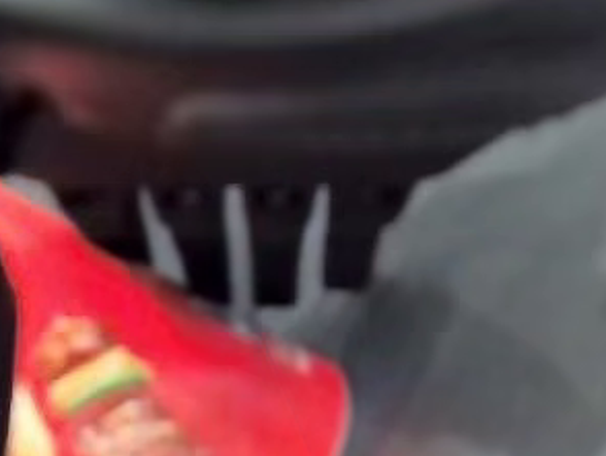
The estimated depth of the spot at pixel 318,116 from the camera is 7 cm.
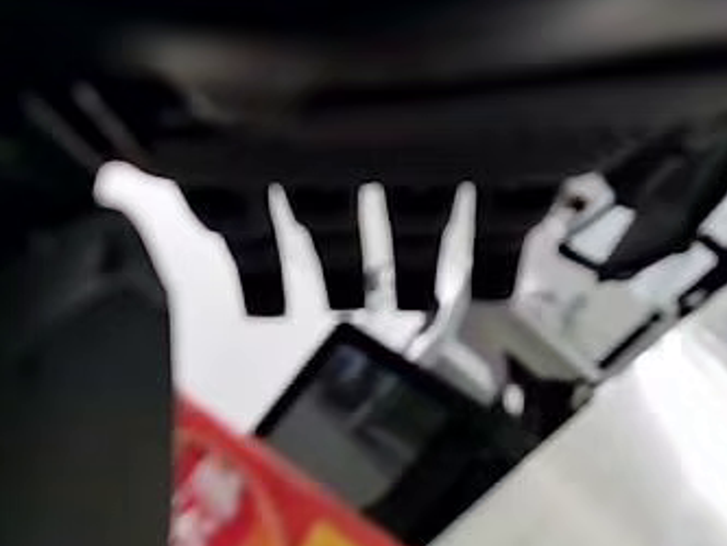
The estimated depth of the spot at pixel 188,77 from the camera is 6 cm.
